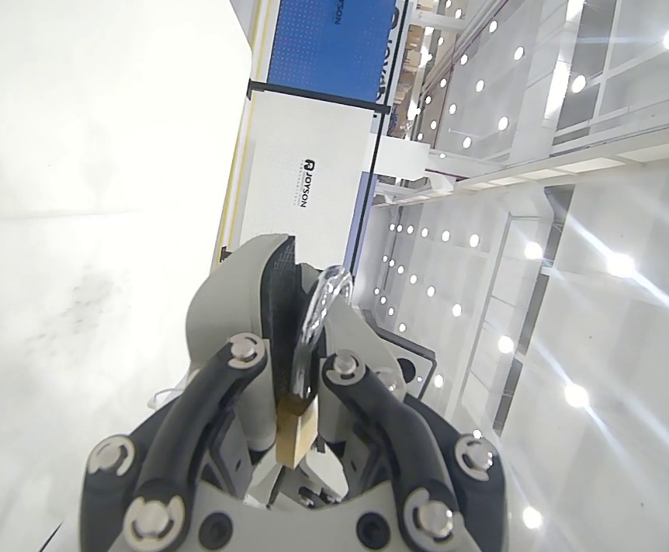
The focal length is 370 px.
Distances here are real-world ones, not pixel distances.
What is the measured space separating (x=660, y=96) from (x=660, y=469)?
4.323 m

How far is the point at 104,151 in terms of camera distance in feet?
0.894

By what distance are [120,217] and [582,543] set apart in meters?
6.748

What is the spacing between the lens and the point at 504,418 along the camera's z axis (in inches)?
249.52

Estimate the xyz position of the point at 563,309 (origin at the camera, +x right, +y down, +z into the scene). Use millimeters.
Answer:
(3356, 491, 5645)

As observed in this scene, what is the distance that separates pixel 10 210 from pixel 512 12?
316.75 inches

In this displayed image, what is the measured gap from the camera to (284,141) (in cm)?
302.8

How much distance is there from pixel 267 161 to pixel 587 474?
5629 millimetres

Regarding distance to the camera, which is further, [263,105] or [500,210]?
[500,210]

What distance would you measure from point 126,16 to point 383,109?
2947 millimetres

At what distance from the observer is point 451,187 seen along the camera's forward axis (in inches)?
283.76

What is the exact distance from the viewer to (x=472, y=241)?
7.121m

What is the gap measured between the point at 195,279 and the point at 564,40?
22.186 ft

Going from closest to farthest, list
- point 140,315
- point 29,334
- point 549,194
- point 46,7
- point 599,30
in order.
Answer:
point 46,7 → point 29,334 → point 140,315 → point 599,30 → point 549,194

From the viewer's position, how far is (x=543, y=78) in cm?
559.1

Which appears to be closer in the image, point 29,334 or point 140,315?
point 29,334

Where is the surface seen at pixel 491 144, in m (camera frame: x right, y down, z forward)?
(2.750, -2.297, 6.655)

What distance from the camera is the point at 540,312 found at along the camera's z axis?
5986mm

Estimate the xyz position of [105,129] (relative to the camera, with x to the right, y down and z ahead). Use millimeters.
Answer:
(-176, -114, 268)

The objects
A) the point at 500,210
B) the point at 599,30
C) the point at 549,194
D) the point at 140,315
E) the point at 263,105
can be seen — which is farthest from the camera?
the point at 500,210

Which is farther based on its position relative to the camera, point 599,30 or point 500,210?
point 500,210

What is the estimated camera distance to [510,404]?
6294 mm

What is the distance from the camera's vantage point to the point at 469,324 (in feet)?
22.741
